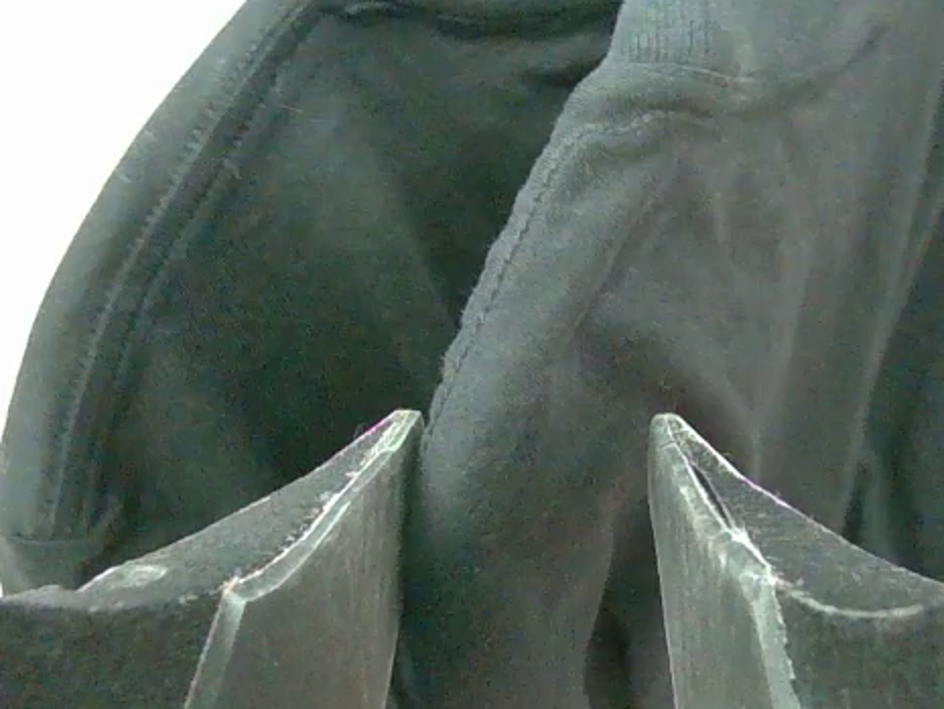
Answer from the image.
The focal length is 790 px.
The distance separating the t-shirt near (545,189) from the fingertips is 46 millimetres.
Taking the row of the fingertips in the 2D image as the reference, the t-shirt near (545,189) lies above it.
